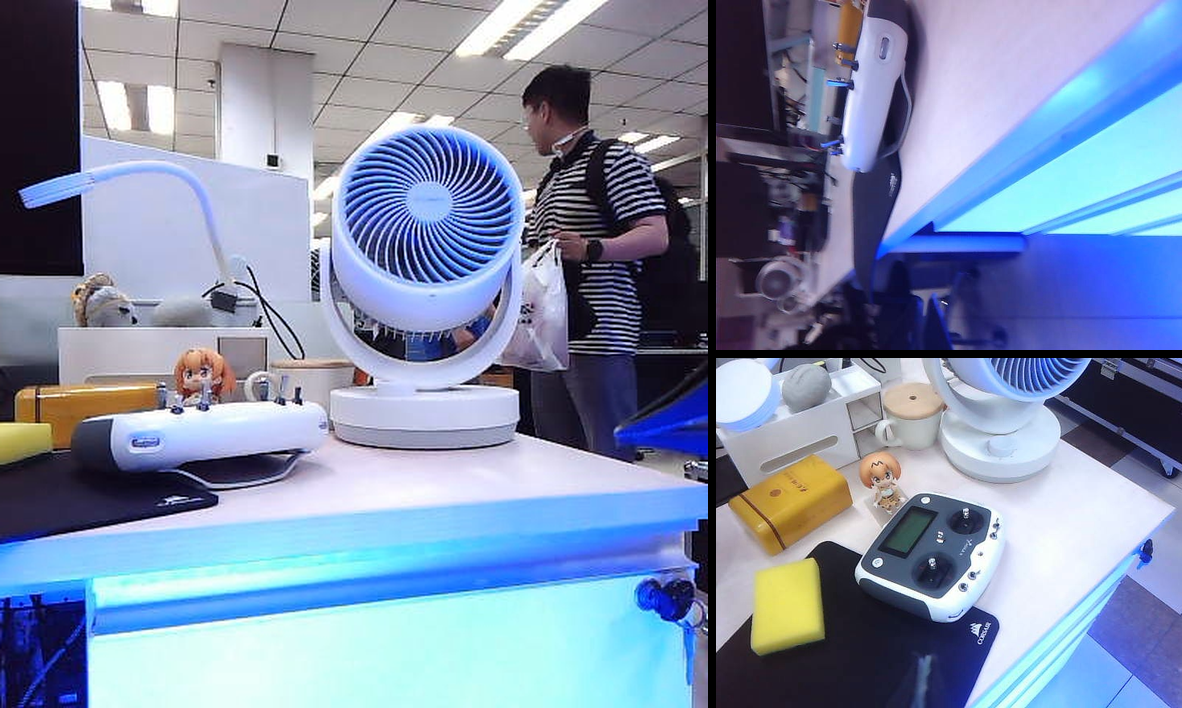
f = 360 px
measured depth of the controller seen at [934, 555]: 17 in.
